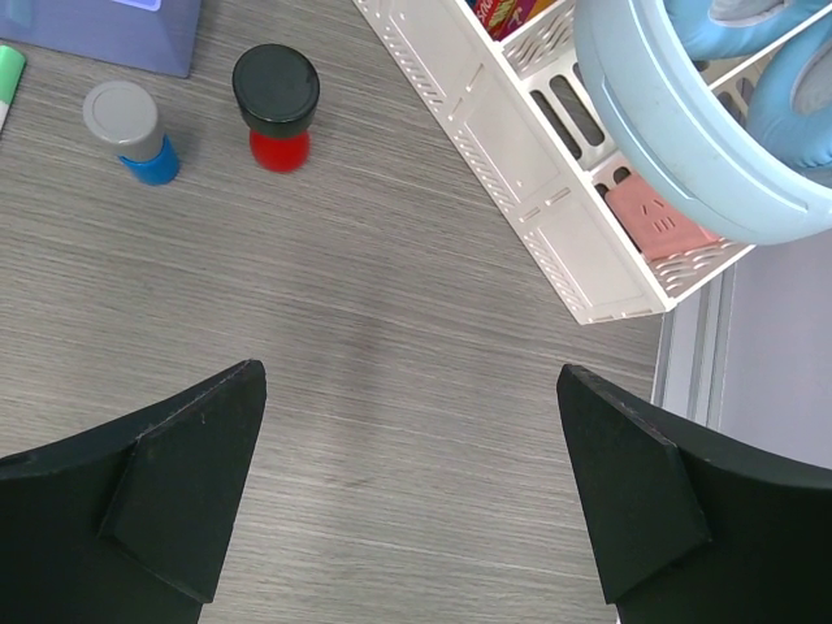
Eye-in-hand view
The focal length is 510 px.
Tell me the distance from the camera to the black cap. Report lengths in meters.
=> About 0.245 metres.
